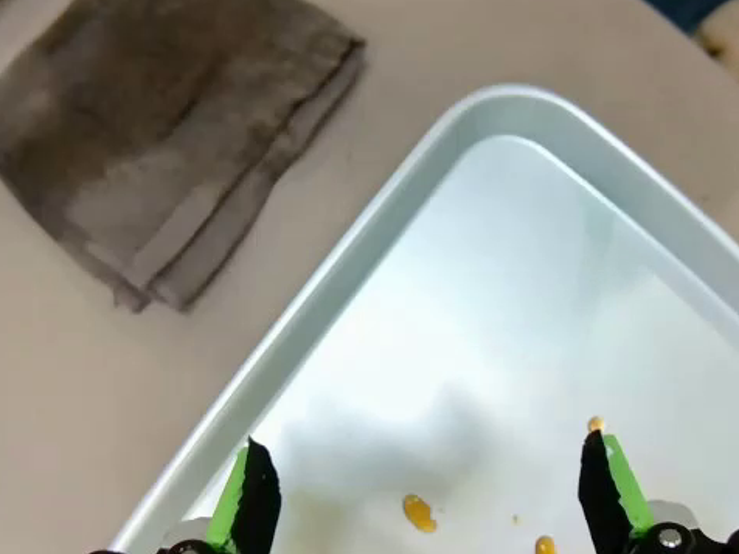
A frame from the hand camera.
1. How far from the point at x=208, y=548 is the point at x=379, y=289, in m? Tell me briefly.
They're about 0.172 metres apart.
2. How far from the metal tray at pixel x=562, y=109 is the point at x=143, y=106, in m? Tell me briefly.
They're about 0.202 metres apart.
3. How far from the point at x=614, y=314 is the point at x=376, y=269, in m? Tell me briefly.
They're about 0.119 metres apart.
